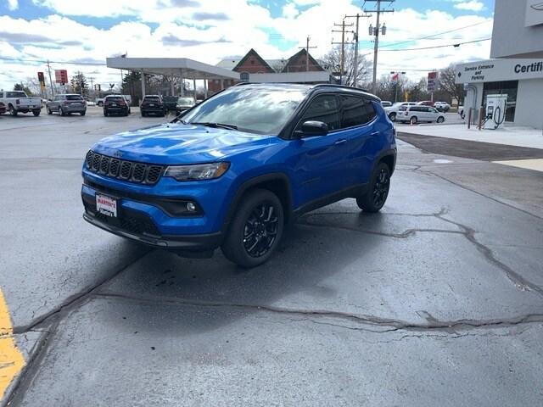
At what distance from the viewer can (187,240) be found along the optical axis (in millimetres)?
3818

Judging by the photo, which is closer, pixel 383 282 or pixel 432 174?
pixel 383 282

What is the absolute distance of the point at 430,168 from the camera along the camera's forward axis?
12.4 m

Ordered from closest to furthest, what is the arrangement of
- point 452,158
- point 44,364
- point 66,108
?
point 44,364, point 452,158, point 66,108

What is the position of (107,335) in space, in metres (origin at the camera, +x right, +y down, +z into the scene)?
(-1.21, 0.97, 3.32)

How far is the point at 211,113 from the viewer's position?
5.40 m

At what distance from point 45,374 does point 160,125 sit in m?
3.15

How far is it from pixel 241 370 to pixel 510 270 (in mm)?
3400

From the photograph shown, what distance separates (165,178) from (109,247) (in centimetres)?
176

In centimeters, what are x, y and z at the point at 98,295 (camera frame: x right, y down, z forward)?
(-151, 81, 394)

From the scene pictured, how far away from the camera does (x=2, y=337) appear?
3.24m

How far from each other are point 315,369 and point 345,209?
4442 millimetres

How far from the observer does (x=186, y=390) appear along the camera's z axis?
2736 millimetres

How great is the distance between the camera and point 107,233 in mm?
5508

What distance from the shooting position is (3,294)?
12.8ft

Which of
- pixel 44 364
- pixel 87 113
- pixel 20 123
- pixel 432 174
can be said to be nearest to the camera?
pixel 44 364

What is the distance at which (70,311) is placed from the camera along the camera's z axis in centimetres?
364

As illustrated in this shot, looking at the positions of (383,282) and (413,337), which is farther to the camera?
(383,282)

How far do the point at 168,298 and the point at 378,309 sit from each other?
5.94 feet

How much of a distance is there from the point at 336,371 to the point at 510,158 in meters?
14.0

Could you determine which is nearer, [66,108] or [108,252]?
[108,252]

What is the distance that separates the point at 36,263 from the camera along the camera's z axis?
4.59 meters

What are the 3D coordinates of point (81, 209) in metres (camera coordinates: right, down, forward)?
(-2.83, 0.09, 6.69)
